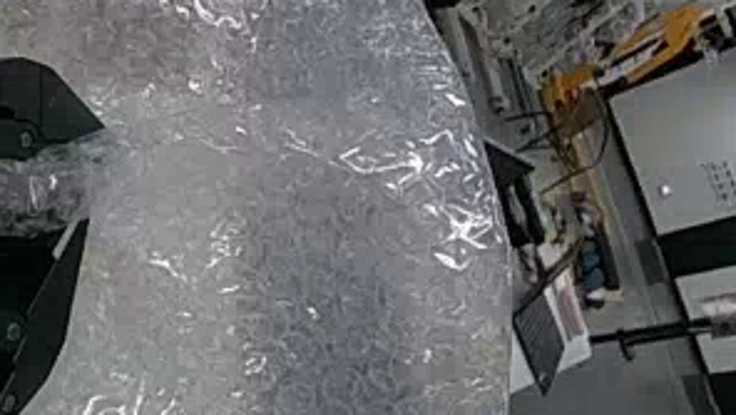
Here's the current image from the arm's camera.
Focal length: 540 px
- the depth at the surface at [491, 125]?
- approximately 168.7 in
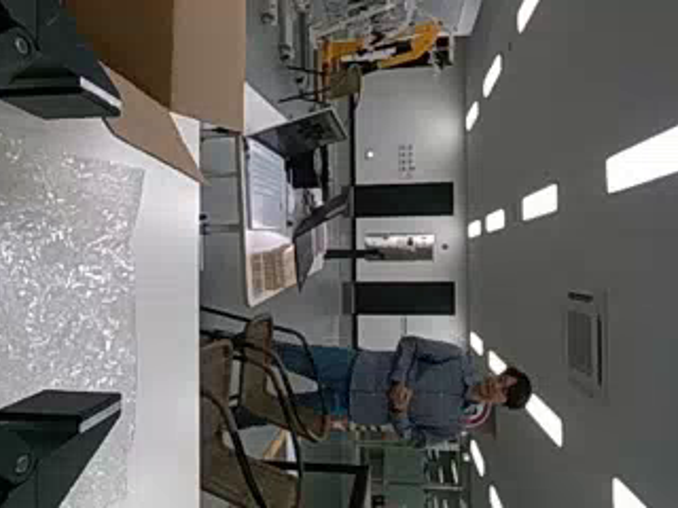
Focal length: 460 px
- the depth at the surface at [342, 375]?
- approximately 115.0 in
